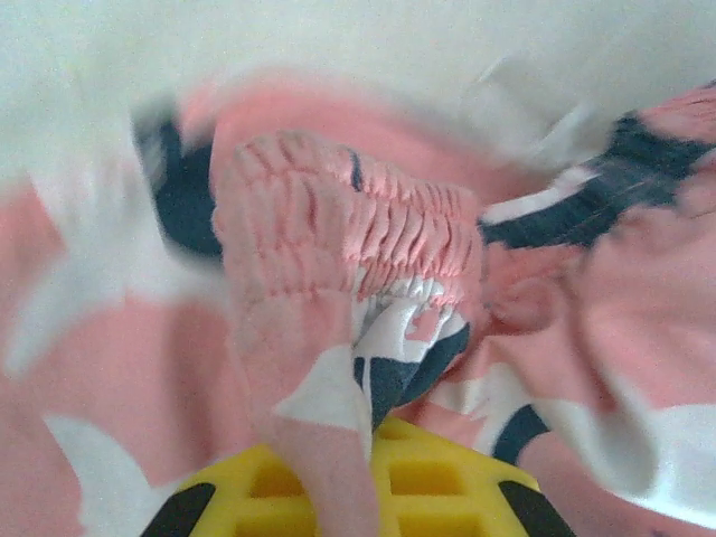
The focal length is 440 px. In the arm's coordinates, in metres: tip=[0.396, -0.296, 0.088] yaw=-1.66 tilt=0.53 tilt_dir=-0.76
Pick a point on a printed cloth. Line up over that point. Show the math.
Printed cloth: at (378, 273)
Where the gripper would land: (290, 361)
Error right in the image ≈ 0.004 m
Error up in the image ≈ 0.034 m
Image right, in the arm's axes = (cos(yaw), sin(yaw)) = (cos(-1.66), sin(-1.66)) = (-0.089, -0.996)
Image up, in the arm's axes = (-sin(yaw), cos(yaw)) = (0.996, -0.089)
Move = error right * image right + error up * image up = 0.004 * (-0.089, -0.996) + 0.034 * (0.996, -0.089) = (0.034, -0.007) m
Target = tip + move = (0.396, -0.296) + (0.034, -0.007) = (0.430, -0.303) m
Distance to move = sqrt(0.034^2 + (-0.007)^2) = 0.035 m
Lined up already (within 0.02 m)? 0.035 >= 0.02, so no
